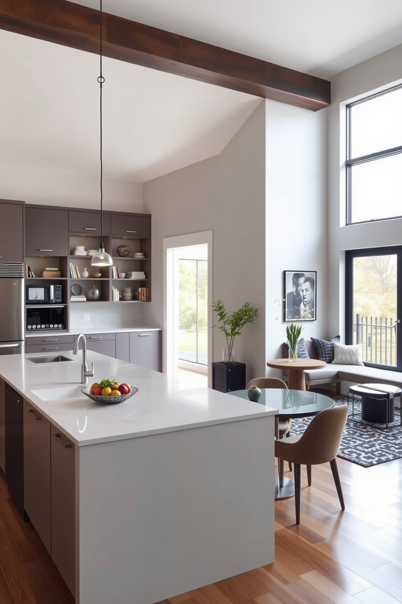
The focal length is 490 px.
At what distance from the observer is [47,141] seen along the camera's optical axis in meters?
6.70

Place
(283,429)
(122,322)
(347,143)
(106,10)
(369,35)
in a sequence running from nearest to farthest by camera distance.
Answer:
(283,429)
(106,10)
(369,35)
(347,143)
(122,322)

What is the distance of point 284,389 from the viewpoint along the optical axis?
3848 mm

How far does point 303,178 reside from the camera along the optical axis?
6.54 meters

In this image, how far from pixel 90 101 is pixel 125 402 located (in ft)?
14.3

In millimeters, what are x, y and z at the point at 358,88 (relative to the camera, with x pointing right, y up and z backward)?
(2014, 2732, -6340)

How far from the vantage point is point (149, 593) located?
2.20 meters

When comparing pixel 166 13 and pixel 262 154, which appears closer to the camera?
pixel 166 13

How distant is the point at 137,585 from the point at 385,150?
19.1ft

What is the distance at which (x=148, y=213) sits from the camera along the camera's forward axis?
8.41m

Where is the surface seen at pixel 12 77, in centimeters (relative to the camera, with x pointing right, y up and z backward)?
(-198, 236, -521)

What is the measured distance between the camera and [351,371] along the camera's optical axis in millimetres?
6051

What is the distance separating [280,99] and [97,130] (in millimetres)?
2402

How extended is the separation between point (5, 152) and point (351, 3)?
16.0ft

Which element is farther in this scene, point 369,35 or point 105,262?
point 369,35

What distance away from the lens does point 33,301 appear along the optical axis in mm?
7098

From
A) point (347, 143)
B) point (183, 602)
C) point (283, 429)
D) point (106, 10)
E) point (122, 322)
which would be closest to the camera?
point (183, 602)

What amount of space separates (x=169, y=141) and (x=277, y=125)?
1544 mm

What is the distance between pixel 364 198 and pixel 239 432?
5.00 metres

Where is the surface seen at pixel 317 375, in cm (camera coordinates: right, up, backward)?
(143, -90, -606)

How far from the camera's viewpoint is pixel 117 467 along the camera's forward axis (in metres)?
2.11

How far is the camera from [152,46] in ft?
16.1

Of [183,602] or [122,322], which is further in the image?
[122,322]
